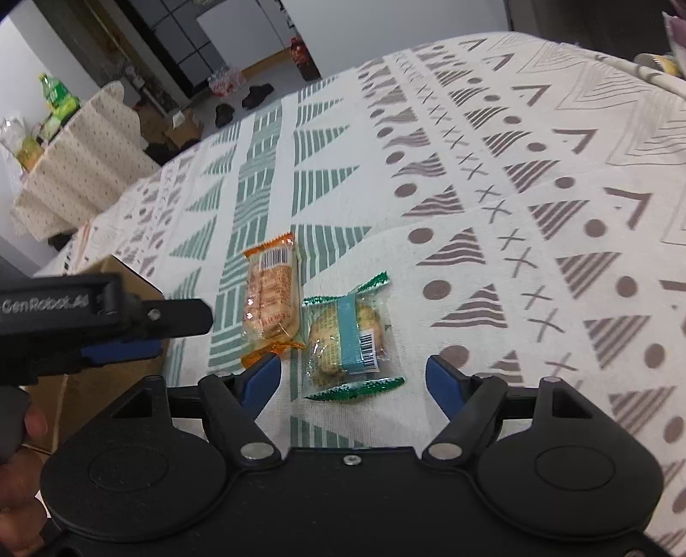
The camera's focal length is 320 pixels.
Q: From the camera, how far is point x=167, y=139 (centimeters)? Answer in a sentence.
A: Seen from the camera, point x=167, y=139 lies at a depth of 168.6 cm.
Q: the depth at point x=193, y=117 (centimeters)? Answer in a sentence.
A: The z-distance from the camera to point x=193, y=117 is 174.5 cm.
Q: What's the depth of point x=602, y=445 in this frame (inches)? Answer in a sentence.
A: From where the picture was taken, point x=602, y=445 is about 1.8 in away.
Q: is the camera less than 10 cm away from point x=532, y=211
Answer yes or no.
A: no
